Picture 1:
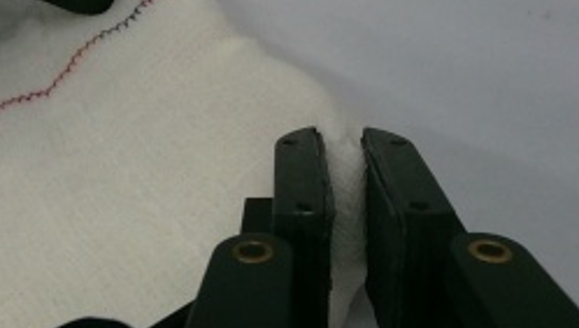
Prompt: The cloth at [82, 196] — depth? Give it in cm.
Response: 11 centimetres

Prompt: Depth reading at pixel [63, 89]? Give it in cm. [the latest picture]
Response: 14 centimetres

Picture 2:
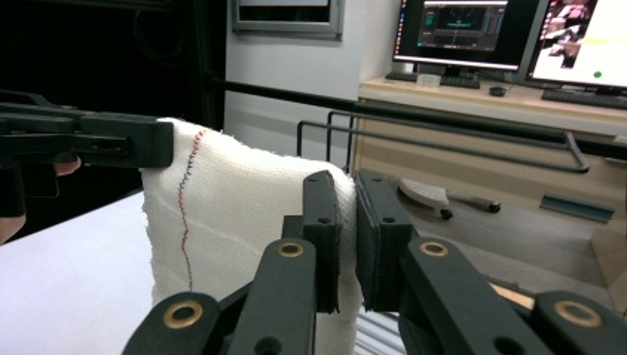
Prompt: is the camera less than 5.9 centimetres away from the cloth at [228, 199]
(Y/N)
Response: N

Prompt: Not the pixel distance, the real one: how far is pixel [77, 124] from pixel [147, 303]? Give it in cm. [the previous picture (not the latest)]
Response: 6 centimetres

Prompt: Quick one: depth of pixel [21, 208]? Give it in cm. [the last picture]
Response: 16 centimetres

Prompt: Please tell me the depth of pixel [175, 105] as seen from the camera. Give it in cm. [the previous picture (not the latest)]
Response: 12 centimetres

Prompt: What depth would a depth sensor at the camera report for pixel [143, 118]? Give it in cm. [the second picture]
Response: 17 centimetres

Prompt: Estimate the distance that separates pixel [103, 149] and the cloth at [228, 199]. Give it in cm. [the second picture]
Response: 7 centimetres

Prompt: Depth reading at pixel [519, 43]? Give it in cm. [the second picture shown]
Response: 146 centimetres

